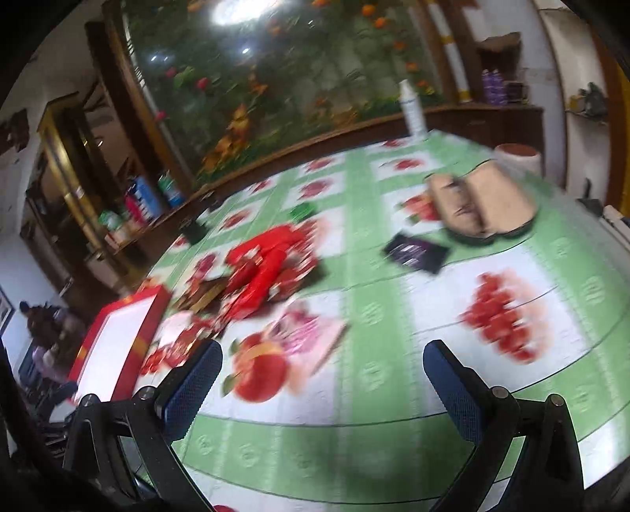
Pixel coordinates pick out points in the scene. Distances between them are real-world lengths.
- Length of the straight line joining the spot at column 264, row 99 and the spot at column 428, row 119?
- 92.9 cm
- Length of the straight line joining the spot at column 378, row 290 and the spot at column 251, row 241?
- 22.1 cm
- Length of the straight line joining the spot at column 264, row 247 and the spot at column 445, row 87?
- 142.7 cm
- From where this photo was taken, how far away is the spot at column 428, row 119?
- 105.0 cm
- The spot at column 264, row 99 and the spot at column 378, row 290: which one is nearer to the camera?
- the spot at column 378, row 290
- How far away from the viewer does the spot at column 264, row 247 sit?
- 33.8 cm
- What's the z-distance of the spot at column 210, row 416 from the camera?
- 17.9 cm
